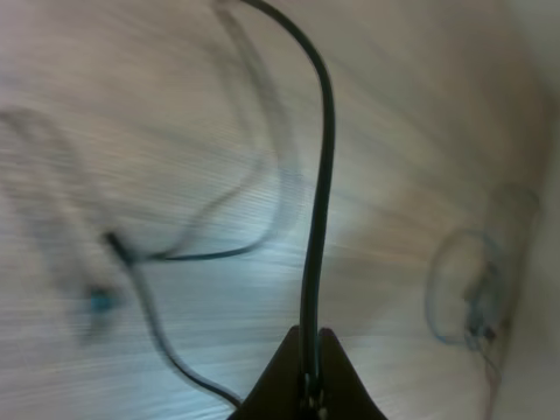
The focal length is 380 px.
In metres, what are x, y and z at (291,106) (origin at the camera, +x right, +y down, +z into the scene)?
(0.009, -0.076, 0.281)

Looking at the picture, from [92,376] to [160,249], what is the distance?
7.9cm

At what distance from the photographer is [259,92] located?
0.860ft

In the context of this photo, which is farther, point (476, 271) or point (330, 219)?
point (476, 271)

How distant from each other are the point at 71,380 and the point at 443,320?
18.76 inches

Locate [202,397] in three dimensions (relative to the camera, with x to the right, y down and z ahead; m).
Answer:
(-0.054, 0.133, 0.274)

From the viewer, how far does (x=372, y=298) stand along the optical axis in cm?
39.6

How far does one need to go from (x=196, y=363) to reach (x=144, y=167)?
0.455 ft

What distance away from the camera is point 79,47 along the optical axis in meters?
0.19

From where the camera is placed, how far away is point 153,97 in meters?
0.22

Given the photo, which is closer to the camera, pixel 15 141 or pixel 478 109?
pixel 15 141

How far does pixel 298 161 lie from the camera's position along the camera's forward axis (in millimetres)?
295

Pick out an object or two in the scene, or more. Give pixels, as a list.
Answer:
- cable (321, 186)

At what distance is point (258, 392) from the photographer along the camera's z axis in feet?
0.20

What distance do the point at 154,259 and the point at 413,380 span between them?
418 mm

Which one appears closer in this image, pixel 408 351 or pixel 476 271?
pixel 408 351

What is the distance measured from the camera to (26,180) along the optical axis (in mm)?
188

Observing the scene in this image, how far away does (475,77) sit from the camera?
1.535ft
